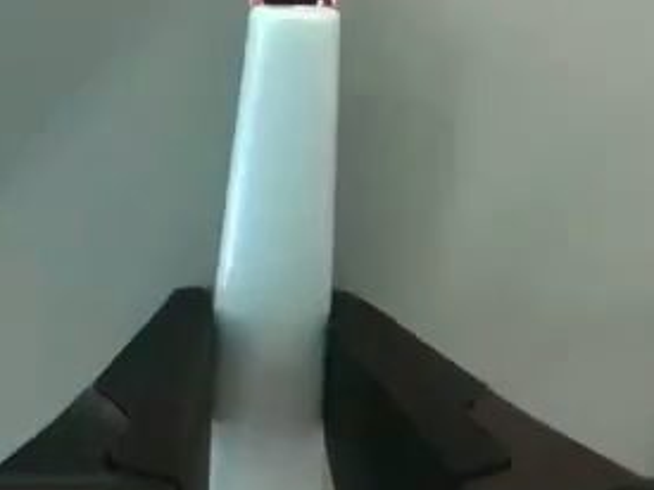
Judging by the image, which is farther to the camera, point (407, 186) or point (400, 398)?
point (407, 186)

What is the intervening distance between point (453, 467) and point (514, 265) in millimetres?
55

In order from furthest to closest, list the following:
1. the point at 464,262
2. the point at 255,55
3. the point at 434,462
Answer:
1. the point at 464,262
2. the point at 255,55
3. the point at 434,462

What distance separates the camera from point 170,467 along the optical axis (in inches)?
2.37

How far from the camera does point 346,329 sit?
3.68 inches

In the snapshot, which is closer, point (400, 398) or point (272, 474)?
point (400, 398)

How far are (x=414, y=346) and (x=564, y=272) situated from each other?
0.037 meters

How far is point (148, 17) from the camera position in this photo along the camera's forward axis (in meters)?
0.092

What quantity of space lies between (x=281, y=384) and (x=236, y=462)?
11 mm

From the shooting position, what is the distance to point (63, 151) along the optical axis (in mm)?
97

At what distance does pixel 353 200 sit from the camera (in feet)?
0.351

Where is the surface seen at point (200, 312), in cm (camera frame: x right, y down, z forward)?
(-1.6, 0.8, 9.6)

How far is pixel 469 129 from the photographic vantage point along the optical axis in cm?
10.6

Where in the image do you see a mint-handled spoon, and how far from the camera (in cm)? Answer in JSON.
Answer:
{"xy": [277, 205], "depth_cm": 9.5}

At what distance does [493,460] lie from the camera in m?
0.066

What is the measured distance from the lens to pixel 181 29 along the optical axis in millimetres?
94

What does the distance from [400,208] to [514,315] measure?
0.025 metres

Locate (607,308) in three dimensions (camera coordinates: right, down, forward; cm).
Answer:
(4.0, 0.9, 12.1)
